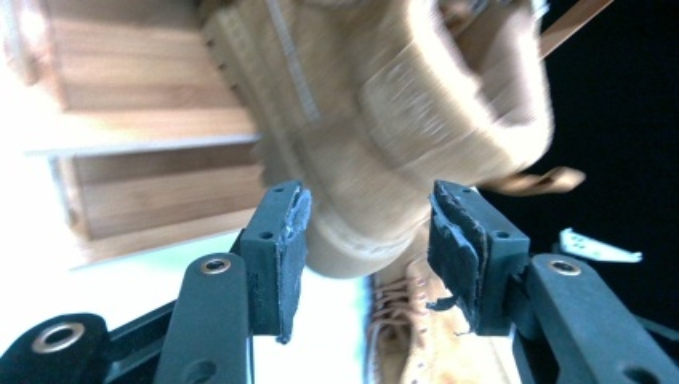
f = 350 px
1. Need depth of pixel <156, 48> from the camera. Give it in cm.
~21.4 cm
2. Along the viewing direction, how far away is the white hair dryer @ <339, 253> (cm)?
This photo doesn't show any white hair dryer.
